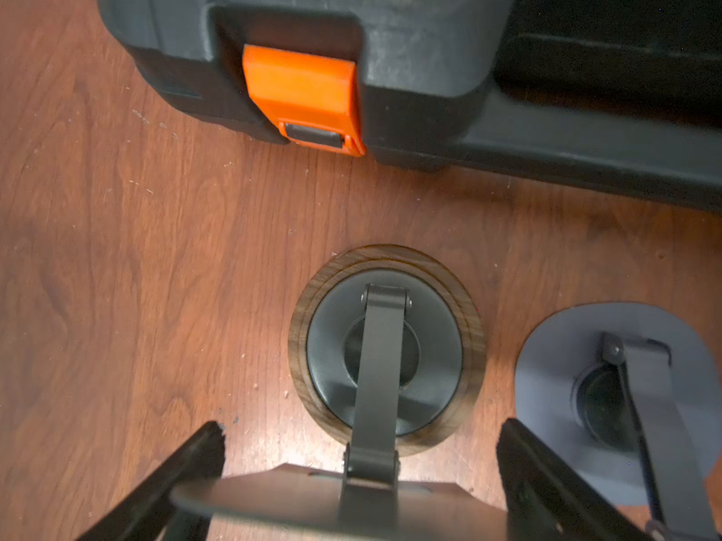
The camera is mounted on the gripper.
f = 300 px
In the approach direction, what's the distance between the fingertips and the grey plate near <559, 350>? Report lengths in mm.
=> 47 millimetres
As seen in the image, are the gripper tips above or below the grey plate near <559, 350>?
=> below
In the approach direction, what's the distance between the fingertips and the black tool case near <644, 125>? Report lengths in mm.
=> 36 millimetres
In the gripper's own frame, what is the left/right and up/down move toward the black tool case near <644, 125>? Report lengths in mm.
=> right: 83 millimetres, up: 82 millimetres
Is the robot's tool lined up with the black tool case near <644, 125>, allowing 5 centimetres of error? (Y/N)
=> N
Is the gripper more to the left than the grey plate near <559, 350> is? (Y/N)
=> Y
